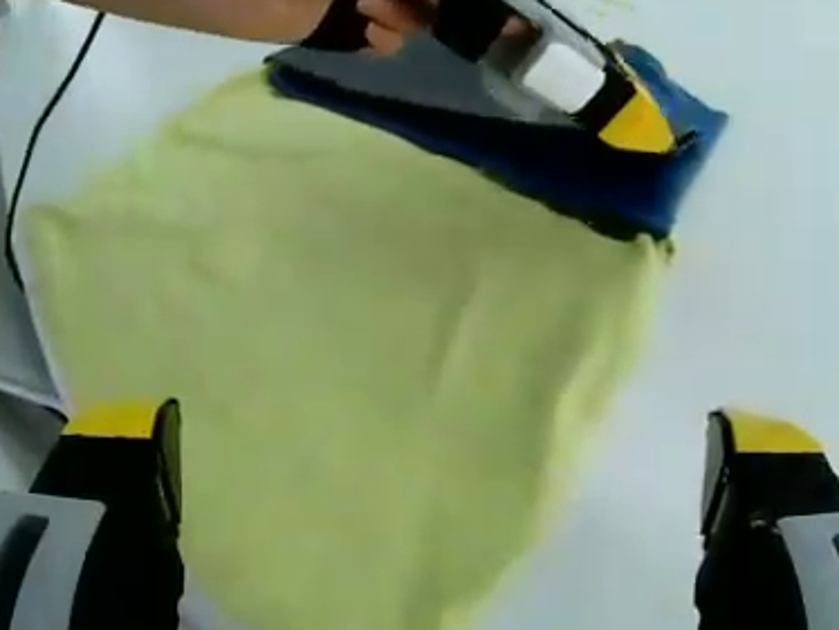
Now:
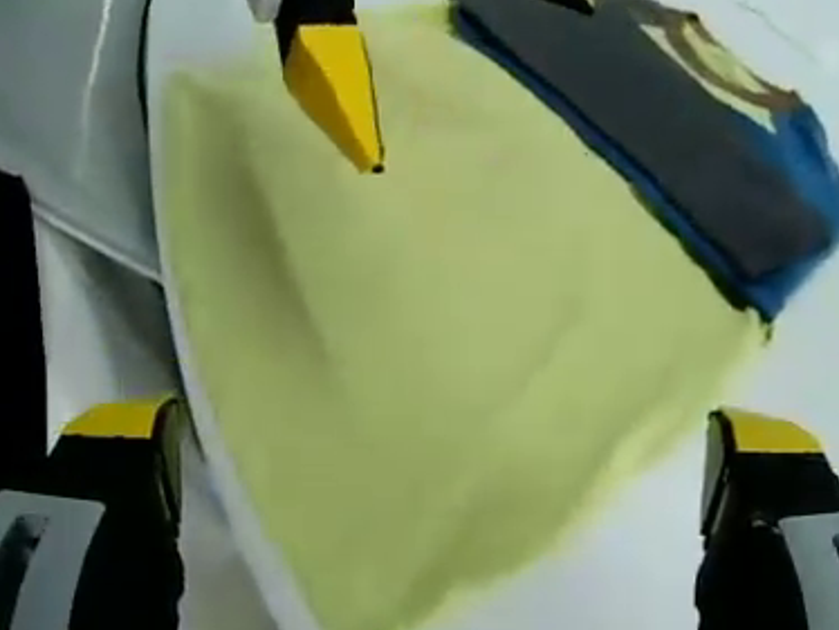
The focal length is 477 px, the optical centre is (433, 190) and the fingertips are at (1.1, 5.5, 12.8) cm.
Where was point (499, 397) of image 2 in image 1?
[415, 405]
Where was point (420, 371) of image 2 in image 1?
[327, 404]
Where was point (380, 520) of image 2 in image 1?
[342, 562]
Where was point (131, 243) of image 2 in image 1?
[21, 374]
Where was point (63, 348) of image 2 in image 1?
out of view
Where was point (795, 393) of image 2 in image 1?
[719, 294]
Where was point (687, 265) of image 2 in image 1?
[559, 220]
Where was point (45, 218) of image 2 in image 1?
out of view
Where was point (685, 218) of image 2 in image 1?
[543, 181]
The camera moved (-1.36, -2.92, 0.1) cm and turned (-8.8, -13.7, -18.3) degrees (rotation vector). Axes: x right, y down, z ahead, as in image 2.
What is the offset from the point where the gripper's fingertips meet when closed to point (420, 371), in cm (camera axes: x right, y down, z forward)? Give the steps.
Same point in image 1: (327, 404)
Lens distortion: noticeable, but triangulation still works here
Corrected for the turn = (327, 404) rotated by (8.8, 13.7, 18.3) degrees = (398, 294)
Parallax in y = 294 - 371 = -77 px
Pixels from centre = 294 - 190 = 104 px
Depth = (focal length * move down - pixels from centre * move ahead) / parallax = (477 * (-2.92) - 104 * 0.1) / (-77) = (-1392.84 - 10.4) / (-77) = -1403.24 / (-77) = 18.2 cm
Right of the camera ≈ -0.5 cm
Down from the camera ≈ 7.3 cm
From the fingertips = (right, down, depth) - fingertips = (-0.5, 7.3, 18.2) - (1.1, 5.5, 12.8) = (-1.6, 1.8, 5.4) cm
Between the fingers? no
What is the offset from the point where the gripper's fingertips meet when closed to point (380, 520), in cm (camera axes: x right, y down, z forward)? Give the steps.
Same point in image 1: (342, 562)
Lens distortion: noticeable, but triangulation still works here
Corrected for the turn = (342, 562) rotated by (8.8, 13.7, 18.3) degrees = (372, 422)
Parallax in y = 422 - 520 = -98 px
Pixels from centre = 422 - 190 = 232 px
Depth = (focal length * move down - pixels from centre * move ahead) / parallax = (477 * (-2.92) - 232 * 0.1) / (-98) = (-1392.84 - 23.2) / (-98) = -1416.04 / (-98) = 14.4 cm
Right of the camera ≈ -1.9 cm
Down from the camera ≈ 12.2 cm
From the fingertips = (right, down, depth) - fingertips = (-1.9, 12.2, 14.4) - (1.1, 5.5, 12.8) = (-3.0, 6.7, 1.6) cm
Between the fingers? no
